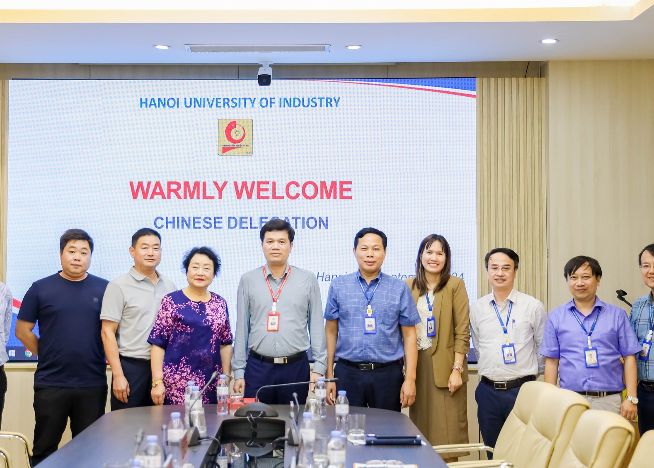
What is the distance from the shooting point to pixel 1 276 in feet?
20.2

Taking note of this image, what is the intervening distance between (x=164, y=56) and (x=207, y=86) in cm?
48

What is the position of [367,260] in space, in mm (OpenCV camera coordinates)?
(275, 181, 5021)

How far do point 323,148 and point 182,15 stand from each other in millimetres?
1791

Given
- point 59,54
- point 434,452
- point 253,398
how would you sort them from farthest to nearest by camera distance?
point 59,54
point 253,398
point 434,452

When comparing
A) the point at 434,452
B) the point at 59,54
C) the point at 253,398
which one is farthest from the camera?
the point at 59,54

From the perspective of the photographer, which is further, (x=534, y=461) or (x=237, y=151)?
(x=237, y=151)

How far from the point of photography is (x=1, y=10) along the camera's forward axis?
502cm

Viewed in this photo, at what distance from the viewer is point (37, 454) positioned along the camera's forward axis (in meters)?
4.82

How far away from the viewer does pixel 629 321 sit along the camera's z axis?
518 cm

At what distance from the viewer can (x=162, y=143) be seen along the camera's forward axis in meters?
6.31

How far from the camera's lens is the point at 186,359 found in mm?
4629

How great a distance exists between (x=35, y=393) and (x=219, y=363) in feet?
4.23

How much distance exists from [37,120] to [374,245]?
129 inches

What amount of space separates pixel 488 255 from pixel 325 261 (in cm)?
156

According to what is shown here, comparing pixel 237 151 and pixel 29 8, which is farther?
pixel 237 151

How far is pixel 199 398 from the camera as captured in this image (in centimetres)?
365

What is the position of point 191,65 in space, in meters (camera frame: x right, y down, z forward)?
(-1.20, -1.49, 6.42)

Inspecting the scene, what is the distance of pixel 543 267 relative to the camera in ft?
20.9

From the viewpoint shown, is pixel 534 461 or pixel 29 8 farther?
pixel 29 8

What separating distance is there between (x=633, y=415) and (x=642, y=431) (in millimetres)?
816

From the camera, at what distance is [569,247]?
6.23m

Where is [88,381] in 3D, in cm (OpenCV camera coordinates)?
(-160, 99, 489)
